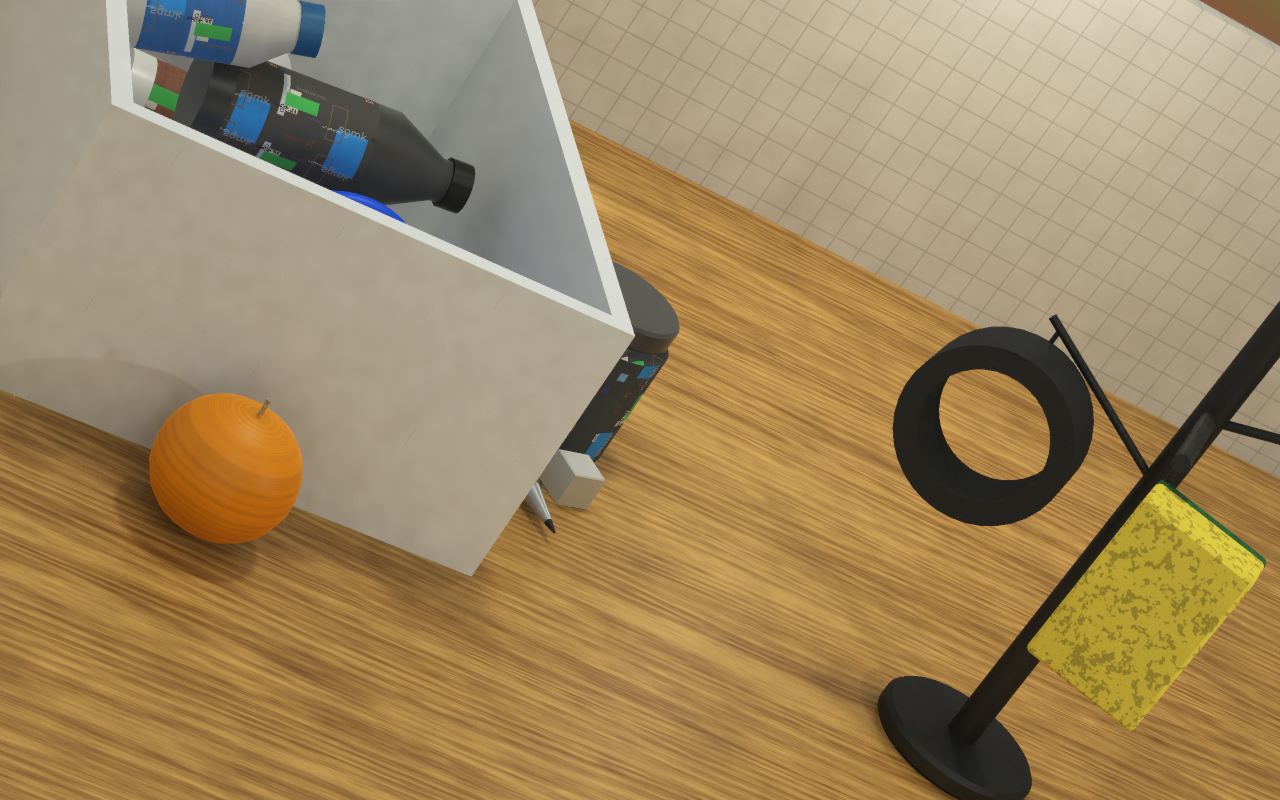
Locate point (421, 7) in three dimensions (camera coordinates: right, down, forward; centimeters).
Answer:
(-13.5, -24.2, 195.3)

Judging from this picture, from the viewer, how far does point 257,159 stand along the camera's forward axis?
1.56 m

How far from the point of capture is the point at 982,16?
7.656 ft

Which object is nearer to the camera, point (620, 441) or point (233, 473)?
point (233, 473)

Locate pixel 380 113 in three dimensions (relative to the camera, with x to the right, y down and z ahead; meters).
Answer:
(-0.148, -0.163, 1.805)

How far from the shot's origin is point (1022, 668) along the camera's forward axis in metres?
1.82

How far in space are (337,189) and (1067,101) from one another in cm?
76.2

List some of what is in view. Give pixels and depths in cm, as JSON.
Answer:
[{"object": "block", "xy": [572, 479], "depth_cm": 182.7}, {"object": "sponge", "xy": [1147, 605], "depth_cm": 156.3}]

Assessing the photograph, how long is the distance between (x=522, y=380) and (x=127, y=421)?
204 millimetres

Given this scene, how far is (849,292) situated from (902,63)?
17.5cm

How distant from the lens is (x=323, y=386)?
1.63 metres

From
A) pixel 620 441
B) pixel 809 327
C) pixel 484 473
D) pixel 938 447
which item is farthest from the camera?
pixel 809 327

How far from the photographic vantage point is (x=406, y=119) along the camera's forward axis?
71.49 inches

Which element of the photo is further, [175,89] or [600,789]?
[175,89]

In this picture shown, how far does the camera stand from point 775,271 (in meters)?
2.33

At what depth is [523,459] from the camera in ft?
5.50

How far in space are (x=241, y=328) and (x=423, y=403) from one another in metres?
0.11

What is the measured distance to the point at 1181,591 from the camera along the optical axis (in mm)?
1556
